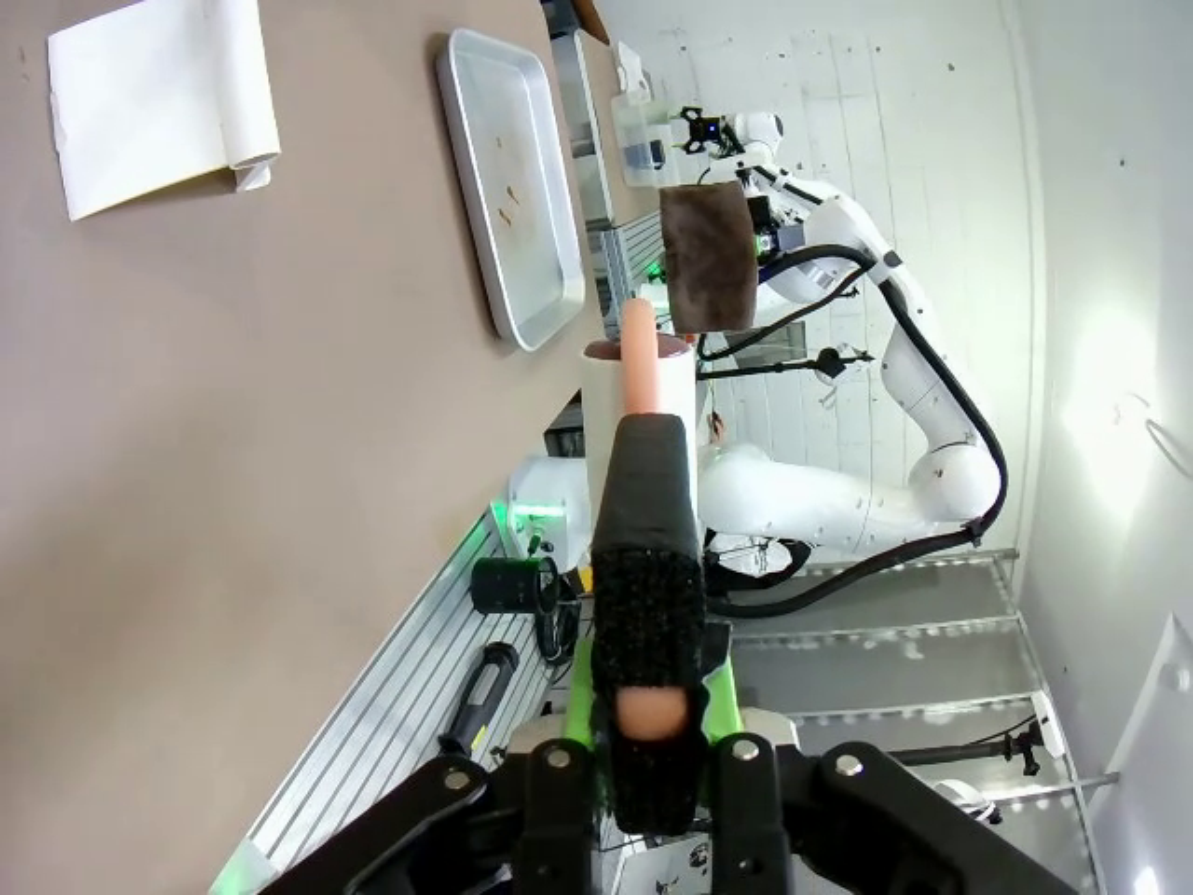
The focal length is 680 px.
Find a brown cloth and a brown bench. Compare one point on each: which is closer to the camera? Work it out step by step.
Brown cloth: at (707, 252), depth ≈ 71.4 cm
Brown bench: at (226, 485), depth ≈ 34.3 cm
Compare the depths: 34.3 < 71.4
Closer: brown bench
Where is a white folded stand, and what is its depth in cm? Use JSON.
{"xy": [159, 96], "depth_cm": 23.7}
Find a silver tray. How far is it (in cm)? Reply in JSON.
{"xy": [532, 261], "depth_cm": 80.2}
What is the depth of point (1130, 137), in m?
1.783
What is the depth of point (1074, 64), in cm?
204.1
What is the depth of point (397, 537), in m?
0.508
